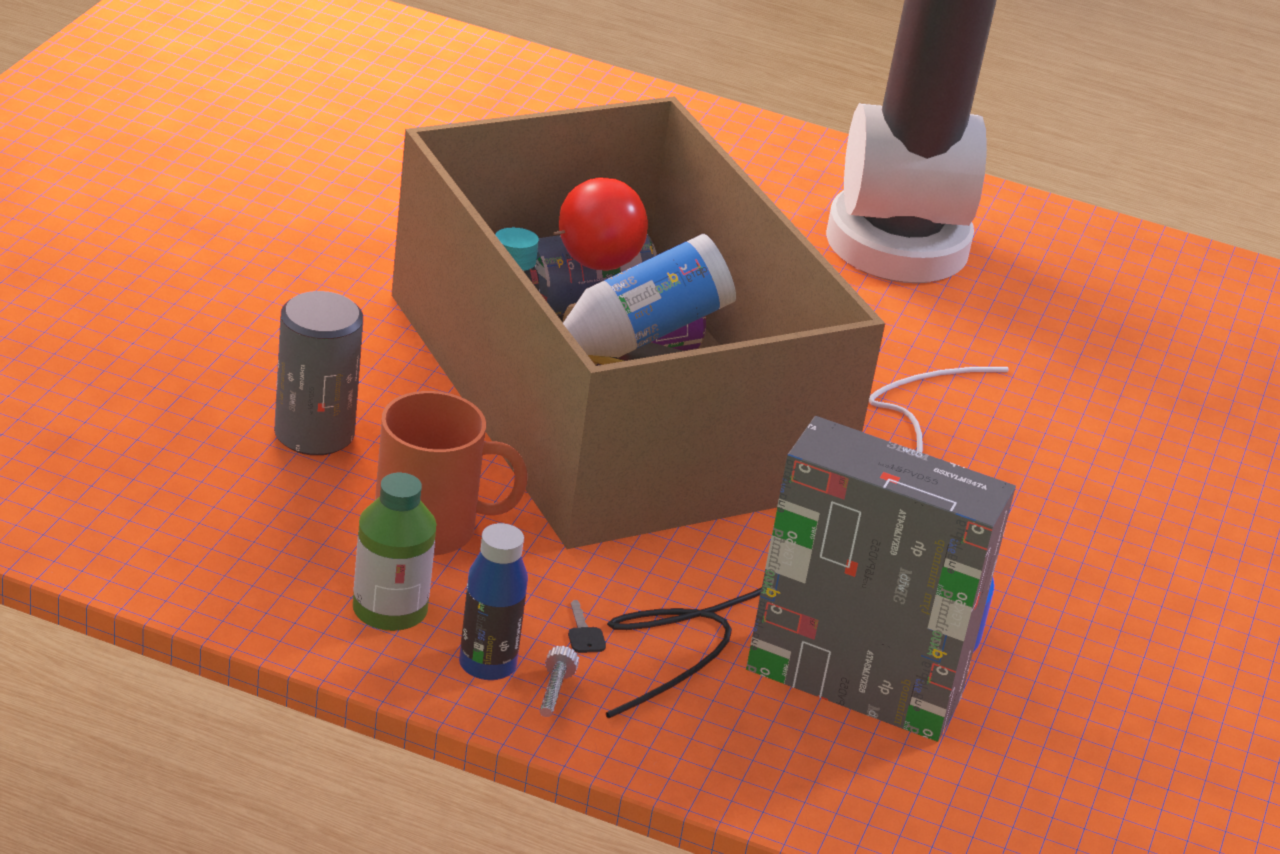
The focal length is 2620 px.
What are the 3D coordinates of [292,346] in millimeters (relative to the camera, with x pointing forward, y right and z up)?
(2076, -275, 64)

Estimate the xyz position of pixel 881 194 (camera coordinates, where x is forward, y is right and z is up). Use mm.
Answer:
(2429, 224, 215)

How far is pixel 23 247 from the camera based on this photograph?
7.649ft

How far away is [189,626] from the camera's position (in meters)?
1.944

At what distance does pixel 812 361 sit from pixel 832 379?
3.1cm

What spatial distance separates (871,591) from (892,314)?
57.4 cm

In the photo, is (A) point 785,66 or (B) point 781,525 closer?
(B) point 781,525

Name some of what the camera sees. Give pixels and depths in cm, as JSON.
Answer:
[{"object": "can", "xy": [318, 372], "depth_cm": 208.2}, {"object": "cylinder", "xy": [520, 246], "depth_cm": 225.5}]

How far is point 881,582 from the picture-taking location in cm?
188.9

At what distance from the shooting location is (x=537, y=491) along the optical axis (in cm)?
211.0

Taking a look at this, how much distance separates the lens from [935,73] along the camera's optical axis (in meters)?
2.367

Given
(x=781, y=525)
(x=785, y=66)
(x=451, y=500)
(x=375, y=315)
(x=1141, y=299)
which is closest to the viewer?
(x=781, y=525)

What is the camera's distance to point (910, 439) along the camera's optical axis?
88.97 inches

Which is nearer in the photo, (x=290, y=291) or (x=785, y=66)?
(x=290, y=291)

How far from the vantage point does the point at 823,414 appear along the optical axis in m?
2.116

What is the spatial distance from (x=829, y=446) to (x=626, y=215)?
17.35 inches

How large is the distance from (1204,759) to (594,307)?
1.932ft

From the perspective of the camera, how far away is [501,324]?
2122 millimetres
